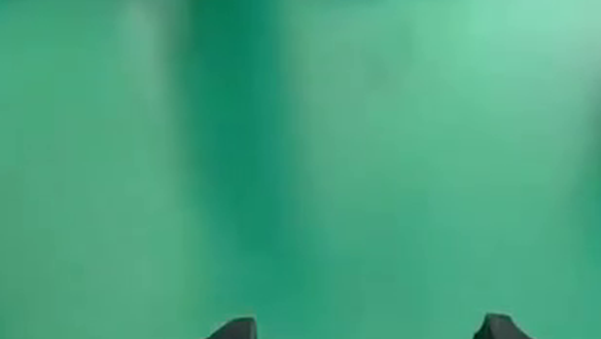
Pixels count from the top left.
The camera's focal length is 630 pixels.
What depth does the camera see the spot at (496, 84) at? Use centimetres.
28.5 centimetres

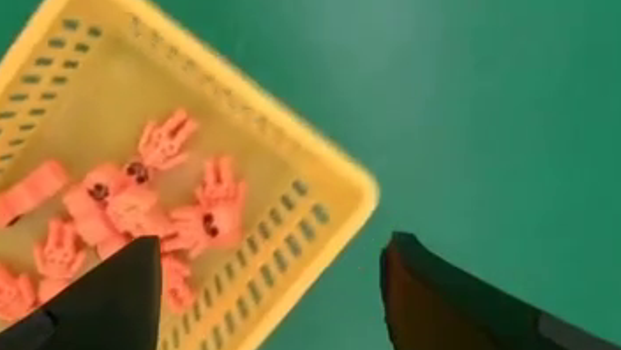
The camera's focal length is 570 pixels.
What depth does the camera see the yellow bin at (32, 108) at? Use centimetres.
18.5 centimetres

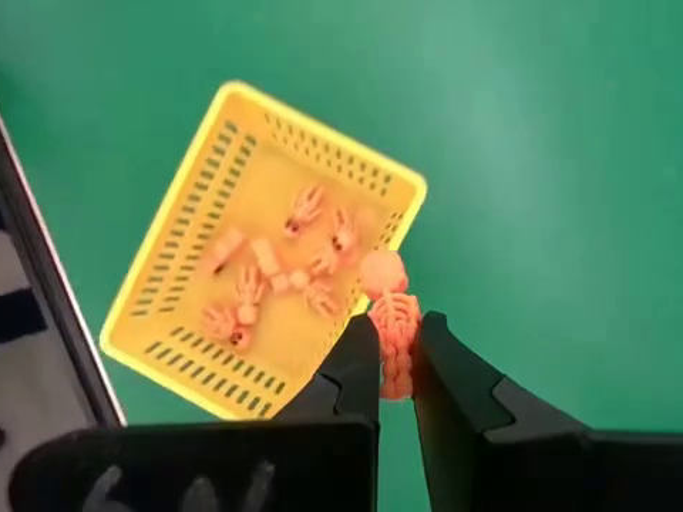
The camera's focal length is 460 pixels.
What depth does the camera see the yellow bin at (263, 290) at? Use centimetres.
27.5 centimetres

